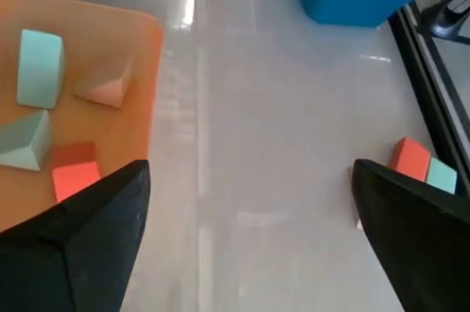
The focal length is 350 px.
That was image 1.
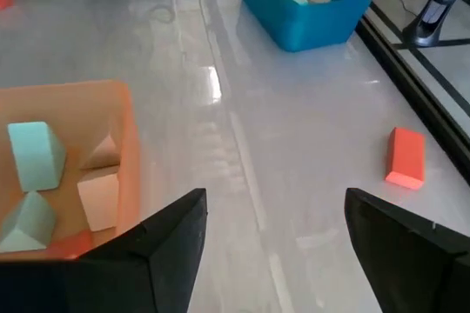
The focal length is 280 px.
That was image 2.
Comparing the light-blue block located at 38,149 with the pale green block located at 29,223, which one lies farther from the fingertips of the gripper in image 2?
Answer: light-blue block
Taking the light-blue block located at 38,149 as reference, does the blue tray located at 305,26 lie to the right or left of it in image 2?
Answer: right
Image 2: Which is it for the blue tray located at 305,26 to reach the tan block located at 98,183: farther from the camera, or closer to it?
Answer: closer
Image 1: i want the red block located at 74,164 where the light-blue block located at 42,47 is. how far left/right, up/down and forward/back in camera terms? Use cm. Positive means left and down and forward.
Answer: (3.8, -8.5, 3.1)
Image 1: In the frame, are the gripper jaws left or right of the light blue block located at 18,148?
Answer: right
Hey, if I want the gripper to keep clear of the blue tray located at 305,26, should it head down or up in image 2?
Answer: down
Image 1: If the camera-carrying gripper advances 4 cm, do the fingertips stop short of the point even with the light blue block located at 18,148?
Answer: yes
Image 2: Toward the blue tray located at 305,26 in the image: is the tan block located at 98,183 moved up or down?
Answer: up
